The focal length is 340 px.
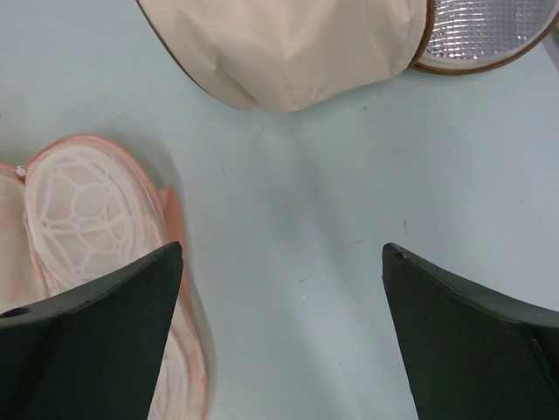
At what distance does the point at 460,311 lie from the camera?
3.23 inches

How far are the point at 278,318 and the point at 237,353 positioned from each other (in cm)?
5.4

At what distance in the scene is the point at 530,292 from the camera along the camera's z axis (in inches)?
11.36

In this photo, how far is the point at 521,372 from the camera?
2.42 inches

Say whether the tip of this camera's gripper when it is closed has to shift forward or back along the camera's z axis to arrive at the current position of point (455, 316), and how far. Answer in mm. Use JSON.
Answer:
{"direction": "back", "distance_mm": 65}

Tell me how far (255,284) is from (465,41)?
0.905ft

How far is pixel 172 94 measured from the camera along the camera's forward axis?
0.360m

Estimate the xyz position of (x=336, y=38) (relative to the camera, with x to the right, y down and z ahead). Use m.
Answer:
(0.032, -0.100, 0.205)

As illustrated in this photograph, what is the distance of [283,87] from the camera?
22.9 centimetres

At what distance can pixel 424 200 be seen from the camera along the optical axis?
0.309m

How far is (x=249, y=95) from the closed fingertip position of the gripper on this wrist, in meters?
0.130

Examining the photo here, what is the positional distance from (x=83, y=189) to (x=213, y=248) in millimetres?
134

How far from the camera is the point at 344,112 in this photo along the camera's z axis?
32.7 cm

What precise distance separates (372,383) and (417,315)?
0.776 feet

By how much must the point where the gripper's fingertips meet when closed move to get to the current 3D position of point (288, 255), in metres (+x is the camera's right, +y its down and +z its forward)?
(0.006, 0.030, 0.177)

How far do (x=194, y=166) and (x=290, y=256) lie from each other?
13.4 cm

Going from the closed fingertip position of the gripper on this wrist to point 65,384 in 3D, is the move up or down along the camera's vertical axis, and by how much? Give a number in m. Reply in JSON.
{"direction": "down", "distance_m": 0.021}

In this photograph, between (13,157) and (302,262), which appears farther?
(13,157)

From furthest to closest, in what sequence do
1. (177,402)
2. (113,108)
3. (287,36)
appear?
(113,108)
(177,402)
(287,36)

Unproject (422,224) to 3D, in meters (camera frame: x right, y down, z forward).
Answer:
(0.126, 0.017, 0.308)

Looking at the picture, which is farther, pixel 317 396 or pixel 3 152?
pixel 3 152

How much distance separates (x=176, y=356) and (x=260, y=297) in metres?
0.090

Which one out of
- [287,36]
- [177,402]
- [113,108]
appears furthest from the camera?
[113,108]

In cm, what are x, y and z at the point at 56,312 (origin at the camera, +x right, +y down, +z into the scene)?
(-5.0, 2.4, 7.4)

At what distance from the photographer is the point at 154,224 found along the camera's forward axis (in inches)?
11.73

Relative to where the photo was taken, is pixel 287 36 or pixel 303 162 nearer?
pixel 287 36

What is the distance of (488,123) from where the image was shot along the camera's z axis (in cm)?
30.4
